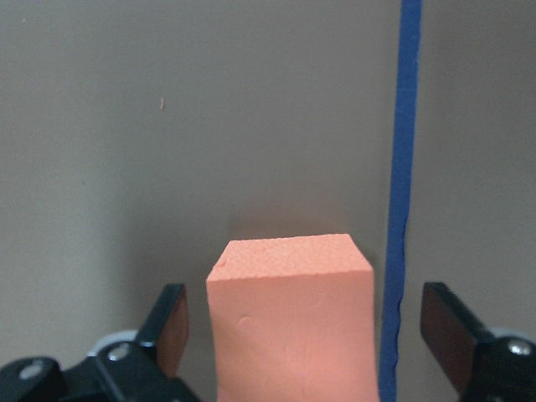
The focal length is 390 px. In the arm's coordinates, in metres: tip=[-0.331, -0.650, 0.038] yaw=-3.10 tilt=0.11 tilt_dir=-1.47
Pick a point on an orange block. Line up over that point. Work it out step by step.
Orange block: pixel (291, 301)
Going straight down, the gripper lands at: (303, 294)
Gap right in the image: about -0.005 m
Gap up in the image: about 0.007 m
Image right, in the arm's axes = (cos(yaw), sin(yaw)) = (cos(-3.10), sin(-3.10)) = (-0.999, -0.042)
Image up, in the arm's axes = (-sin(yaw), cos(yaw)) = (0.042, -0.999)
Move = gap right * image right + gap up * image up = -0.005 * (-0.999, -0.042) + 0.007 * (0.042, -0.999) = (0.005, -0.007) m
Target = tip + move = (-0.331, -0.650) + (0.005, -0.007) = (-0.326, -0.657) m
Length of the move = sqrt(0.005^2 + (-0.007)^2) = 0.009 m
Lined up before moving (within 0.02 m)? 0.009 < 0.02, so yes
